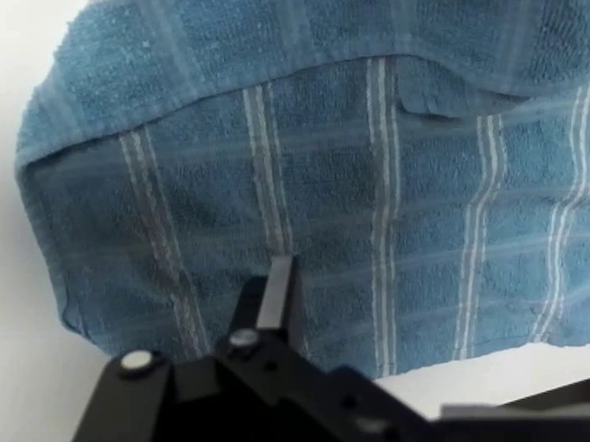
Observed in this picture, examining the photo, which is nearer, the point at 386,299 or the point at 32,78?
the point at 32,78

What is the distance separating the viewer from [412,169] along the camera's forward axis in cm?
30.0

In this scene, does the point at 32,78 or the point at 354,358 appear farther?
the point at 354,358

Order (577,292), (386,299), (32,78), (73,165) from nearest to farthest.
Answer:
1. (32,78)
2. (73,165)
3. (386,299)
4. (577,292)

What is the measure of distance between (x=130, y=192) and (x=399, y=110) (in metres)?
0.134

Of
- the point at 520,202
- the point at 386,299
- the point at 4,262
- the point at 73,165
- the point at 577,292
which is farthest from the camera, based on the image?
the point at 577,292

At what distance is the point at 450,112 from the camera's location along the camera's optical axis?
27.3cm

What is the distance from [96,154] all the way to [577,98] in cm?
24.0

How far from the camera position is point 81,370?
0.358m

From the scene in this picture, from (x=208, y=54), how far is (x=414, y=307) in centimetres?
20.6

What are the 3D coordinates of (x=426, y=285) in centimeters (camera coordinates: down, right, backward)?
(4.0, 8.2, -36.1)

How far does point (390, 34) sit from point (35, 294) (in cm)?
22.2

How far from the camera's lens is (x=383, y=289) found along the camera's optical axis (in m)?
0.357

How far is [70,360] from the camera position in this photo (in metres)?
0.352

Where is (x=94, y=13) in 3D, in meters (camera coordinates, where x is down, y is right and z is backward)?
(-0.082, -0.079, -0.239)

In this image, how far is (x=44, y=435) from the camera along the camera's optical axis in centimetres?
38.6

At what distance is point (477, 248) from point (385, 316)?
0.236 feet

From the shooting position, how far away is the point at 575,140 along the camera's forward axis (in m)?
0.308

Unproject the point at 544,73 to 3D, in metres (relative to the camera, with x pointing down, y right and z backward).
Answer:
(-0.061, 0.103, -0.234)

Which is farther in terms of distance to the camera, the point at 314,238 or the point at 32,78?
the point at 314,238

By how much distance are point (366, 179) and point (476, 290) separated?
0.414 ft

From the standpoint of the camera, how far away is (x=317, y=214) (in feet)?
1.002

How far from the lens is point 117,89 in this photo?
0.843ft
